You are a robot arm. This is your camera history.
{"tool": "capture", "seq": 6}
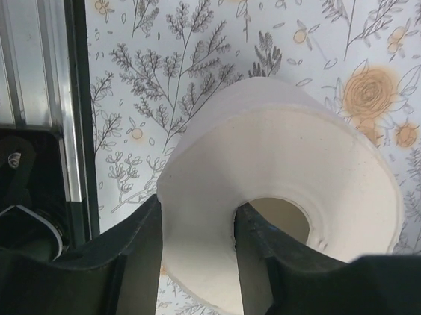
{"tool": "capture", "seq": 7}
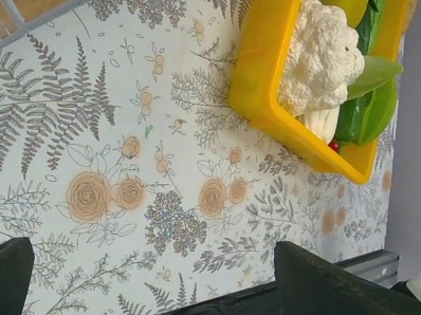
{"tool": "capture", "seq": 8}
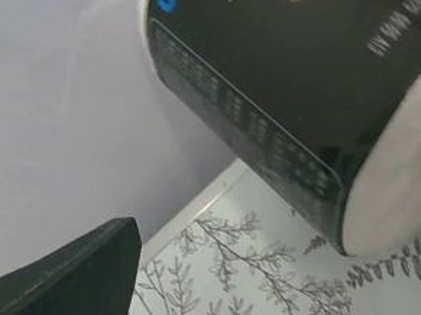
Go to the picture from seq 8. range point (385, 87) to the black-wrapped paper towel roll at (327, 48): 1.9 cm
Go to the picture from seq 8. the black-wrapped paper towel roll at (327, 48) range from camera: 14.0 cm
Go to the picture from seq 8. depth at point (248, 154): 17.7 cm
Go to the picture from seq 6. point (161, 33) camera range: 21.9 cm
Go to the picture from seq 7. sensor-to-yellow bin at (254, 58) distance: 41.7 cm
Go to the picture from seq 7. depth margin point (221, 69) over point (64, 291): 12.7 cm
